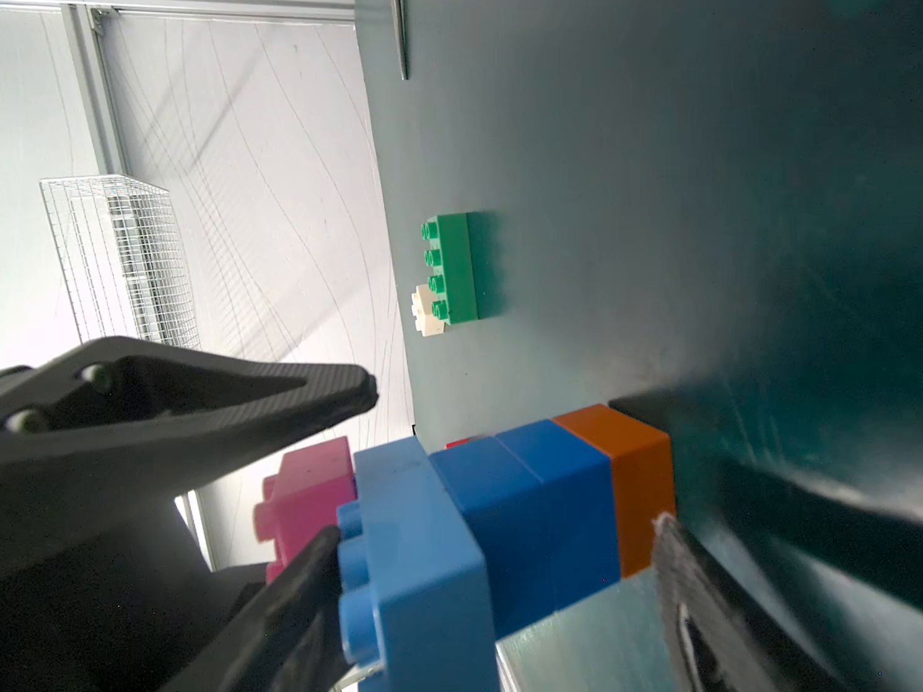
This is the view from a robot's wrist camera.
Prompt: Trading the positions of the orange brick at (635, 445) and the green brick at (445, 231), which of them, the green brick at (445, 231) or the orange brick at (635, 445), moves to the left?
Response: the orange brick

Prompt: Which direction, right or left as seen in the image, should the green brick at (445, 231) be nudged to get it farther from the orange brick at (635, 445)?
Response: left

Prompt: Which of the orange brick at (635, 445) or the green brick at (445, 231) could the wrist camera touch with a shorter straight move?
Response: the orange brick

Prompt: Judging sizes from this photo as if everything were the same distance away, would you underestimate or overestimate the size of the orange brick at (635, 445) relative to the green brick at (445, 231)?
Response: overestimate

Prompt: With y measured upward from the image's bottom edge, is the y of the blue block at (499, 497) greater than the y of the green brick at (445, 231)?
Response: no

